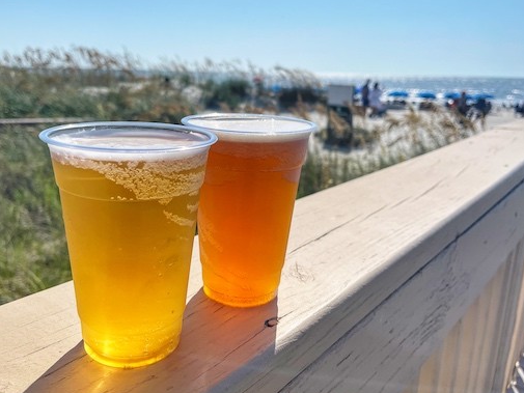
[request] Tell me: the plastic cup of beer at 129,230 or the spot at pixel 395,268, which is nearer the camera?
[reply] plastic cup of beer at 129,230
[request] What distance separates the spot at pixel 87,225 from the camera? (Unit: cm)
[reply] 40.9
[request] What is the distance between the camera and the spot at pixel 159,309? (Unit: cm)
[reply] 43.2
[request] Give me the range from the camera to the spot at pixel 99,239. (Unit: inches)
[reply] 16.0
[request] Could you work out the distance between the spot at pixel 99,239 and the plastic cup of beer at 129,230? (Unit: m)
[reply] 0.017
